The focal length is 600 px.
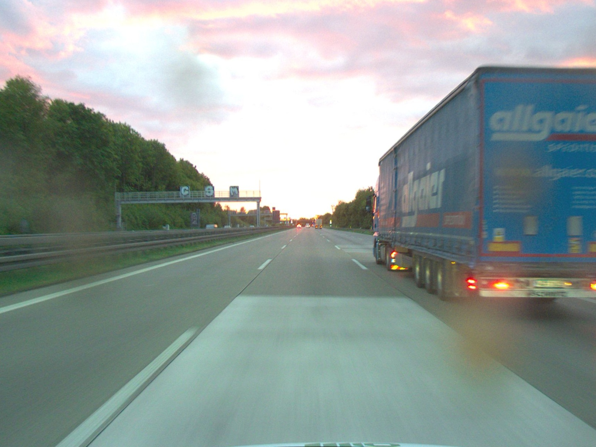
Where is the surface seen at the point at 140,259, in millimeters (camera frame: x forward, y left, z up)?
(23556, 6075, -1321)

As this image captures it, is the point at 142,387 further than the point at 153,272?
No

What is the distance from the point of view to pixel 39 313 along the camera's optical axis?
10.2 meters

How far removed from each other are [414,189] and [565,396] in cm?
1086

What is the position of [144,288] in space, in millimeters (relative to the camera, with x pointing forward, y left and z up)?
(14164, 3573, -1445)

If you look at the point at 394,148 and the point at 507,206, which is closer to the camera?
the point at 507,206

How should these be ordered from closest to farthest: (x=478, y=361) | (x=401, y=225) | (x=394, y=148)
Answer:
(x=478, y=361) → (x=401, y=225) → (x=394, y=148)

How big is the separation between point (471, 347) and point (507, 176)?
2.57m

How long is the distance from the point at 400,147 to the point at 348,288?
5.61 meters

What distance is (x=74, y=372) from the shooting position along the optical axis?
6.15 meters

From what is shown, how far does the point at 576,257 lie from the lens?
28.1ft

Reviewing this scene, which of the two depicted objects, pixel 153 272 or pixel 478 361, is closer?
pixel 478 361

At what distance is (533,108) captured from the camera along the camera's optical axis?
28.2ft

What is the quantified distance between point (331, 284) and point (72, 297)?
625cm

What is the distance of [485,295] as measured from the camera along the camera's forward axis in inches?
430

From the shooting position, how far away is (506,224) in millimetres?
8601

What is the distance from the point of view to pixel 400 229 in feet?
58.1

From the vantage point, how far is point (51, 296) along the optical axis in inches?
494

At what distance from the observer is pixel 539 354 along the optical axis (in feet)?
23.0

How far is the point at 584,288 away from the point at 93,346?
6903 mm

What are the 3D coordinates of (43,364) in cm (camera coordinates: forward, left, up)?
(651, 270, -142)

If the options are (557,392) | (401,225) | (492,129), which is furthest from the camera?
(401,225)

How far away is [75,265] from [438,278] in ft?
36.9
